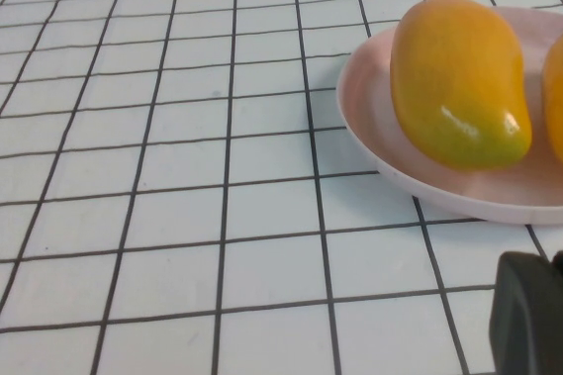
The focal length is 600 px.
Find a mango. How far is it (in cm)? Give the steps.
Location: (461, 82)
Edge pixels: (392, 93), (522, 76)
Apparent size = √((522 − 392)² + (93 − 76)²) = 131 px
True size ≈ 6.3 cm
Distance from the camera = focal length × true size / apparent size = 600 × 6.3 / 131 = 28.9 cm
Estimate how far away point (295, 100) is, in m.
0.37
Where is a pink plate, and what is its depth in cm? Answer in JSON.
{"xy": [371, 138], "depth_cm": 33.3}
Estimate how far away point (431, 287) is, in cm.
26.3
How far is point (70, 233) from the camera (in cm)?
29.9
